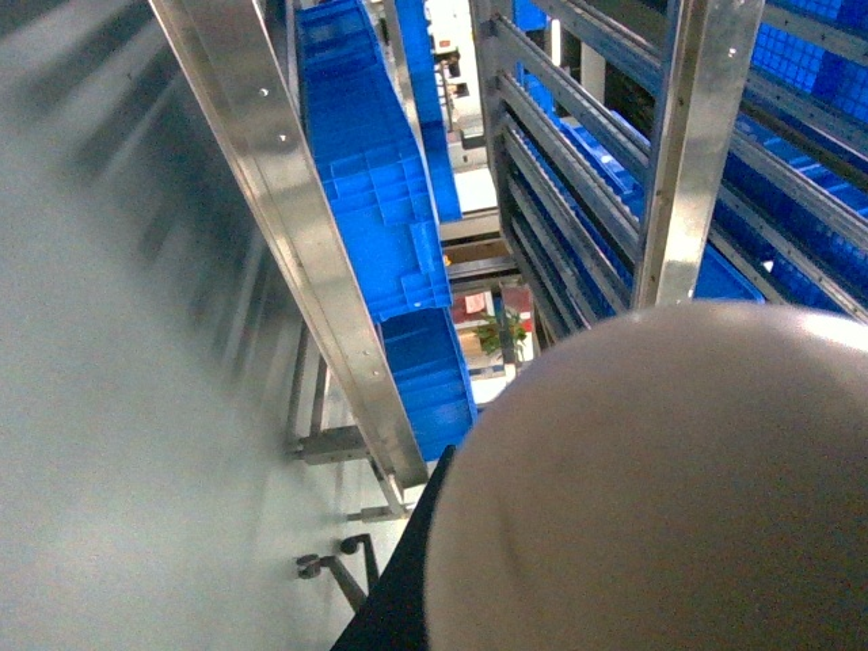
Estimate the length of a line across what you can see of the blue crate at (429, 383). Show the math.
Physical size: about 14.6 cm
Edge pixels: (400, 393), (466, 372)
Apparent size = sqrt((466 - 400)^2 + (393 - 372)^2) = 69 px
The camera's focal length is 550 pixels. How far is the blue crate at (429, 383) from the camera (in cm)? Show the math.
Distance = focal length * physical size / apparent size = 550 * 14.6 / 69 = 116.4 cm
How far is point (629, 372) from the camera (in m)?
0.084
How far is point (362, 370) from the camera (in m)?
1.050
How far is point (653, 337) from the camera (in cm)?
8.7
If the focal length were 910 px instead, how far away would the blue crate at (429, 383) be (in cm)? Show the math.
Distance = focal length * physical size / apparent size = 910 * 14.6 / 69 = 192.6 cm
